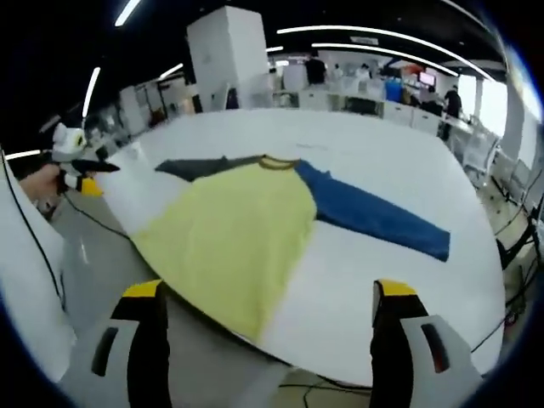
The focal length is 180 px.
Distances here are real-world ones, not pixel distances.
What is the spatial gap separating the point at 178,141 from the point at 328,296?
1.02m

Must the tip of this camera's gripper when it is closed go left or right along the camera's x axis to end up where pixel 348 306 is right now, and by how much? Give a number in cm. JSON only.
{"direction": "right", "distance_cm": 9.8}

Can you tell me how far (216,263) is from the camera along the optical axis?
281 millimetres

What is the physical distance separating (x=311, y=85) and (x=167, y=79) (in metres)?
5.93

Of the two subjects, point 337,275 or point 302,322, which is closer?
point 302,322

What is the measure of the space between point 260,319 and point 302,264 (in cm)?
10.6

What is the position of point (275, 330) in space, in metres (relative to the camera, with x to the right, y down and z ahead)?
(0.009, 0.163, 0.192)

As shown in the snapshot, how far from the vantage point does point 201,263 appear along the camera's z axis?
0.28 metres

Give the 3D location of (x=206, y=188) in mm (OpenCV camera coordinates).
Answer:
(-167, -43, 458)

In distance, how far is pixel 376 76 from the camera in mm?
4201

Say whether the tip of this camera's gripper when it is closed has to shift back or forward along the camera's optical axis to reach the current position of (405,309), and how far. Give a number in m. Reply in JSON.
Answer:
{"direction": "back", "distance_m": 0.066}

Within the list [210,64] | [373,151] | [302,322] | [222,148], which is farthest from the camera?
[210,64]

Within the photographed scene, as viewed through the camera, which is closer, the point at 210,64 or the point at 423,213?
the point at 423,213

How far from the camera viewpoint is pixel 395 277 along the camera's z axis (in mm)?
215

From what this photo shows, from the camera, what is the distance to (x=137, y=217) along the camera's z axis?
0.41m

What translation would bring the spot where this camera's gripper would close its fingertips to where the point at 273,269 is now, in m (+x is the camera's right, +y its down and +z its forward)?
(-0.005, 0.043, 0.132)

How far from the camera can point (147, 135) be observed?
53.05 inches

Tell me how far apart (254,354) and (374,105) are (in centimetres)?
356.1

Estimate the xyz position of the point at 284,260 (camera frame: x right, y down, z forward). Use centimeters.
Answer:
(2.4, 8.7, 27.1)

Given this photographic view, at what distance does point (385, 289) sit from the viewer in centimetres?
8.2

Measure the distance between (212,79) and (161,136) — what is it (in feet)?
7.39

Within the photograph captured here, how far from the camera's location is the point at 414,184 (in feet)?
1.24

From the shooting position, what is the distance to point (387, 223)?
294 mm

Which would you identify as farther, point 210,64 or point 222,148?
point 210,64

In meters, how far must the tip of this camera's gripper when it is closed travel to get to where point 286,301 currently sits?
0.12

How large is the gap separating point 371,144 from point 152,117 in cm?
736.6

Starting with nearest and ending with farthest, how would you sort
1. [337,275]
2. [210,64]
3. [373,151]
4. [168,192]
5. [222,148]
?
[337,275]
[168,192]
[373,151]
[222,148]
[210,64]
